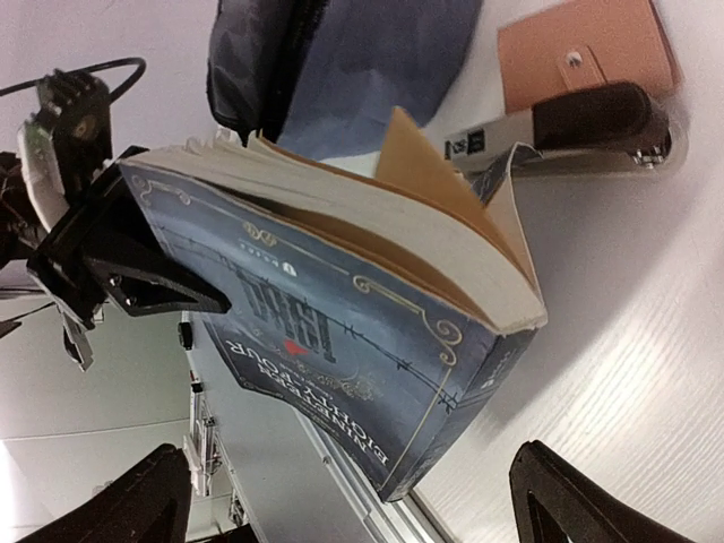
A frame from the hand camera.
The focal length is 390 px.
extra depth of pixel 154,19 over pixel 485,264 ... 49.7cm
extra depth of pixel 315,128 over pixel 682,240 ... 13.8cm
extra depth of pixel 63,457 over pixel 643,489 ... 127.3cm
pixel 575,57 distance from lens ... 17.2cm
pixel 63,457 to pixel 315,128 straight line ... 210.9cm
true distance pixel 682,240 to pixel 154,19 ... 87.5cm
